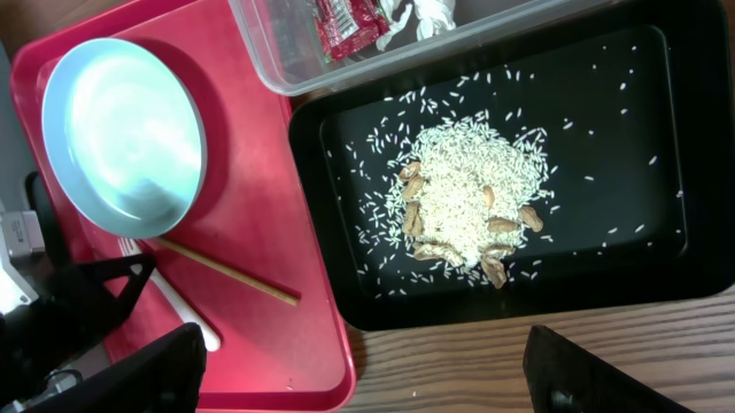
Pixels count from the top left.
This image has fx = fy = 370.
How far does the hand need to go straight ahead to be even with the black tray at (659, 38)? 19.2 cm
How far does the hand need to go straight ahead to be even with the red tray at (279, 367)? 20.5 cm
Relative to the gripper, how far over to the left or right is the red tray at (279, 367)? left by 8.8 cm
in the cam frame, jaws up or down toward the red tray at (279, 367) down
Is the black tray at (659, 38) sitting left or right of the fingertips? right
